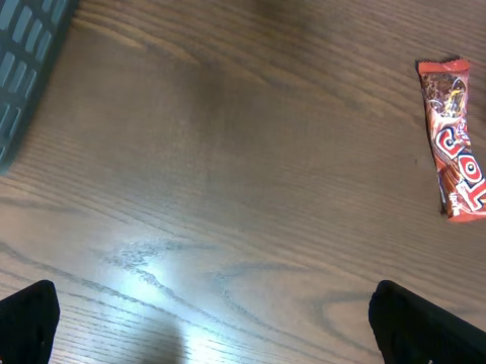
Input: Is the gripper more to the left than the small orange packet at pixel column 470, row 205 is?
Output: yes
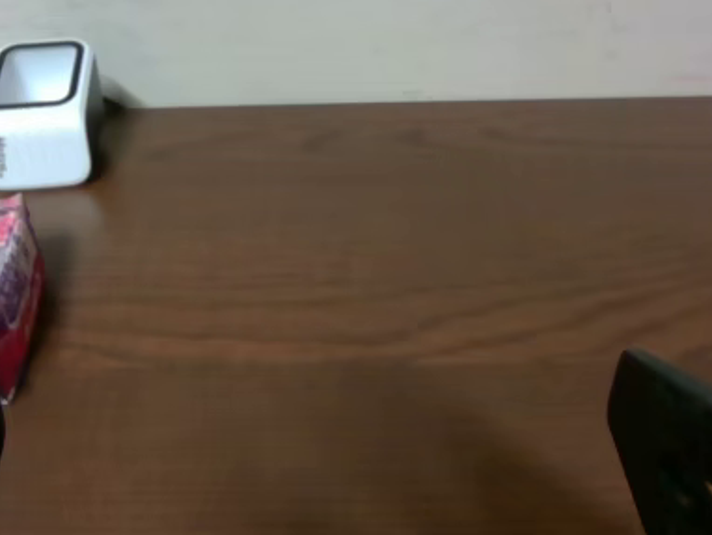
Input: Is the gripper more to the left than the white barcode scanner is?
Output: no
